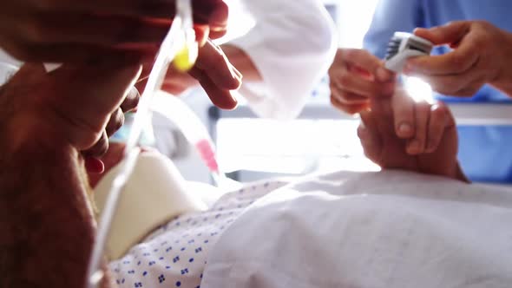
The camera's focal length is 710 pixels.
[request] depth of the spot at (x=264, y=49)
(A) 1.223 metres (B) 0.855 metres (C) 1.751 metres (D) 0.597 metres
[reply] (B) 0.855 metres
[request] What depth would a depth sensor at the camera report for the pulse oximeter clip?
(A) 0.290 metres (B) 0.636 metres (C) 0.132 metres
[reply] (B) 0.636 metres
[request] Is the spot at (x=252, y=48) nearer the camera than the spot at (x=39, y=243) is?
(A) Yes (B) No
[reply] (B) No
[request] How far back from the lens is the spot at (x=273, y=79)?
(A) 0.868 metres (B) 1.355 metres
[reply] (A) 0.868 metres
